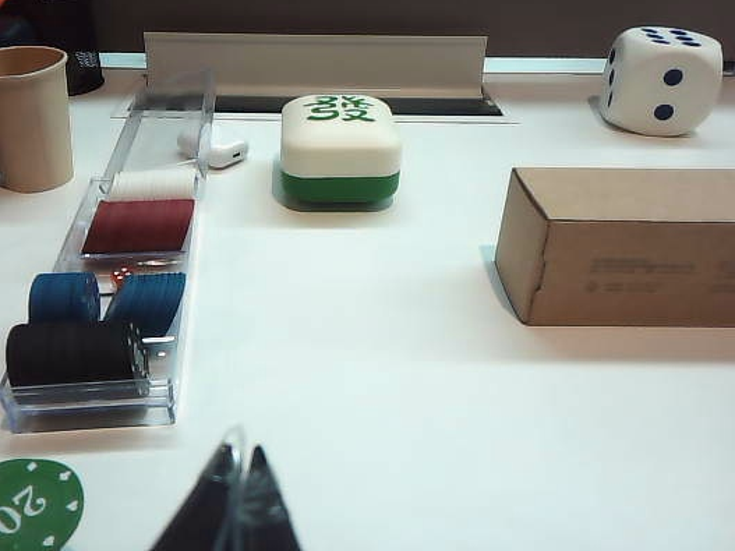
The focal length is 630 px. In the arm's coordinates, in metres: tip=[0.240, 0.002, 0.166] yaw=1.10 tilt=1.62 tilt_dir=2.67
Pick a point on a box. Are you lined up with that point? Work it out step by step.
Box: pixel (600, 247)
Going straight down, the gripper lands: below the picture
Offset right in the picture ≈ 0.159 m
Offset up in the picture ≈ 0.219 m
Picture right, in the arm's axes = (cos(yaw), sin(yaw)) = (cos(1.10), sin(1.10)) = (0.454, 0.891)
Picture up, in the arm's axes = (-sin(yaw), cos(yaw)) = (-0.891, 0.454)
Move = offset right * picture right + offset up * picture up = 0.159 * (0.454, 0.891) + 0.219 * (-0.891, 0.454) = (-0.123, 0.241) m
Target = tip + move = (0.240, 0.002) + (-0.123, 0.241) = (0.117, 0.243) m
Length of the move = sqrt((-0.123)^2 + 0.241^2) = 0.271 m
Lined up (within 0.02 m)? 0.271 >= 0.02, so no
